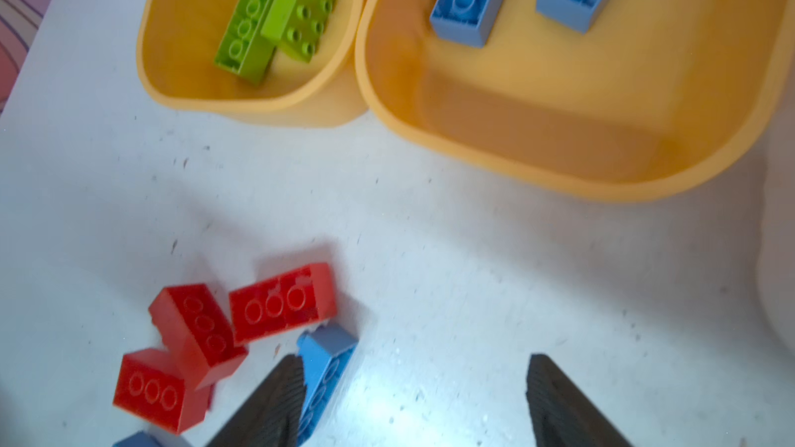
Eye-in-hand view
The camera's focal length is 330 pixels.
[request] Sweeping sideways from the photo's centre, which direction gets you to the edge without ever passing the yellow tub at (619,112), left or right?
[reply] Left.
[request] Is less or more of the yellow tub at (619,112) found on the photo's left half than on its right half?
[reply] Less.
